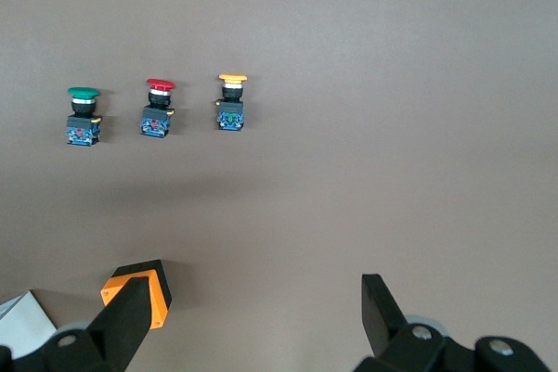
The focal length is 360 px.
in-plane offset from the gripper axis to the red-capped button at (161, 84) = left by 14.6 cm; up by 11.1 cm
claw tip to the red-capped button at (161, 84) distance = 38.4 cm
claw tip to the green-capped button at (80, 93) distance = 42.8 cm
